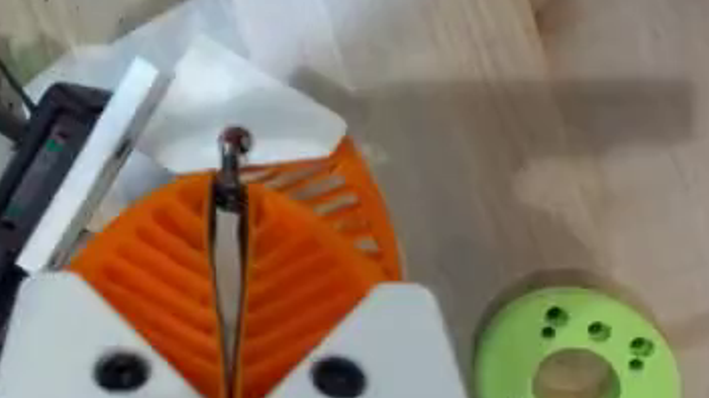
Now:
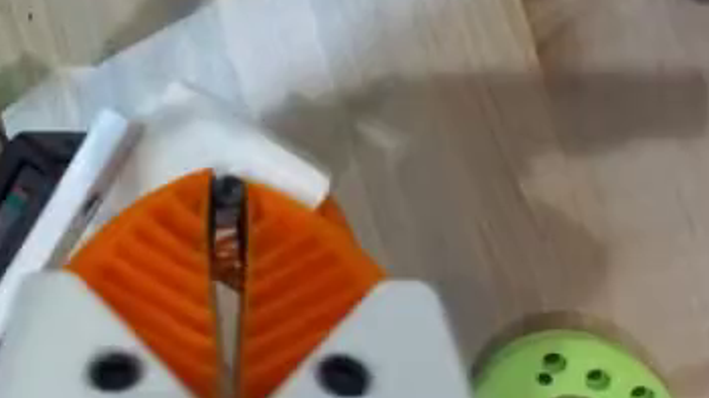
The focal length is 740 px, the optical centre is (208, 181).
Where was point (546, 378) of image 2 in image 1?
[549, 332]
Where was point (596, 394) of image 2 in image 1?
[598, 346]
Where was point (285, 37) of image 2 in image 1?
[293, 11]
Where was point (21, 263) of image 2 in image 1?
[60, 200]
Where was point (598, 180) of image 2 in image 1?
[596, 142]
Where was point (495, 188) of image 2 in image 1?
[498, 152]
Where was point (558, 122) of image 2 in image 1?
[557, 87]
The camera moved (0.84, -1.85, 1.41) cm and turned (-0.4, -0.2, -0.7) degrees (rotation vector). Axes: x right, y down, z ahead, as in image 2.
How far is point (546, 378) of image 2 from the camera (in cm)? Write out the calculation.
Match in image 1: (549, 332)
Lens distortion: small
With the camera's turn undone = (549, 332) rotated by (0.4, 0.2, 0.7) degrees = (550, 331)
Parallax in y = 331 - 378 = -47 px
Pixels from centre = 331 - 181 = 150 px
Depth = (focal length × move down - pixels from centre × move ahead) / parallax = (740 × (-1.85) - 150 × 1.41) / (-47) = (-1369 - 211.5) / (-47) = -1580.5 / (-47) = 33.6 cm
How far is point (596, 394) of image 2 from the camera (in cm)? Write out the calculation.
Match in image 1: (598, 346)
Lens distortion: small
With the camera's turn undone = (598, 346) rotated by (0.4, 0.2, 0.7) degrees = (599, 346)
Parallax in y = 346 - 394 = -48 px
Pixels from centre = 346 - 181 = 165 px
Depth = (focal length × move down - pixels from centre × move ahead) / parallax = (740 × (-1.85) - 165 × 1.41) / (-48) = (-1369 - 232.65) / (-48) = -1601.65 / (-48) = 33.4 cm
